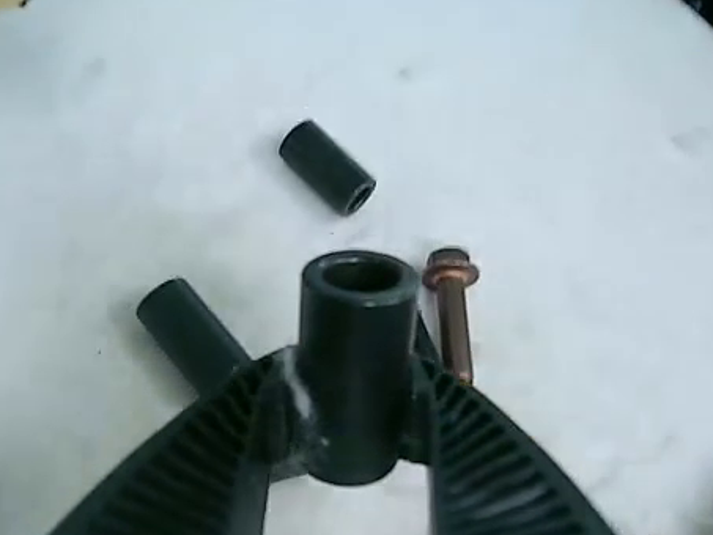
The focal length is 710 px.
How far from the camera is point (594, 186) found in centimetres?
30.7

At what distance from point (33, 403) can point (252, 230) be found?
0.292ft

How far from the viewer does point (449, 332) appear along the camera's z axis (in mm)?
240

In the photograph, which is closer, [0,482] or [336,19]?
[0,482]

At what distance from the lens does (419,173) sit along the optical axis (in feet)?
0.94

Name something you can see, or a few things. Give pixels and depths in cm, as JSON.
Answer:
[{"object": "black sleeve", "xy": [359, 332], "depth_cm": 11.3}]

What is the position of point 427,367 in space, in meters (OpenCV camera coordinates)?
(0.013, 0.018, 0.128)

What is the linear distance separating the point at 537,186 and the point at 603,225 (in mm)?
32

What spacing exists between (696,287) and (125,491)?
10.29 inches

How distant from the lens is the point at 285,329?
0.23 meters

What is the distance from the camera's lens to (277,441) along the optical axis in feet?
0.39

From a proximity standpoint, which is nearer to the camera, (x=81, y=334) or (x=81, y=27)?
(x=81, y=334)

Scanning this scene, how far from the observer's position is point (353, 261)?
12.5 centimetres

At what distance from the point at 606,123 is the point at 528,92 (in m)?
0.04

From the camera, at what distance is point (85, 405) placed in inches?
8.11

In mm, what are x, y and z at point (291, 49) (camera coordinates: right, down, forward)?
(-28, -94, 305)

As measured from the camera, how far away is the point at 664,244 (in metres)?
0.30

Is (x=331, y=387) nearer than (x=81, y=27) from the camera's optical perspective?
Yes
